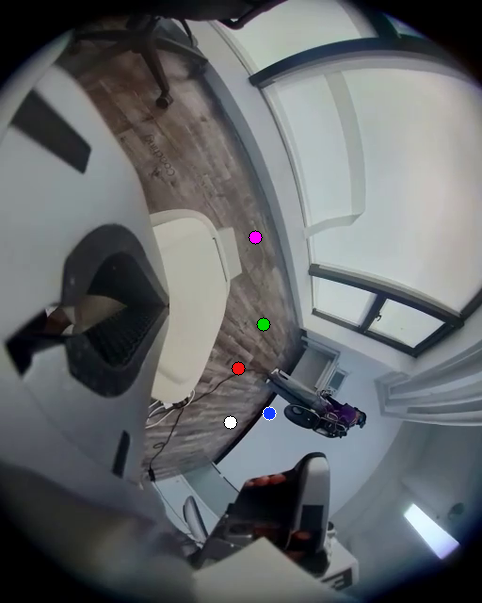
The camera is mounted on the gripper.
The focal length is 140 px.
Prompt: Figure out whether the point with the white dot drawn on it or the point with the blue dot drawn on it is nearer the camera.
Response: the point with the white dot drawn on it

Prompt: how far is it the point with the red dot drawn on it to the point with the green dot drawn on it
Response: 1.6 feet

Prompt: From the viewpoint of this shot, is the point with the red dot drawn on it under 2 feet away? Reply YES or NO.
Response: NO

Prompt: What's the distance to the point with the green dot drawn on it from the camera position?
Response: 4.4 feet

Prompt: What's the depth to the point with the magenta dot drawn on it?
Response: 2.9 feet

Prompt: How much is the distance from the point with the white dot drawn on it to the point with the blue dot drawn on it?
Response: 3.9 feet

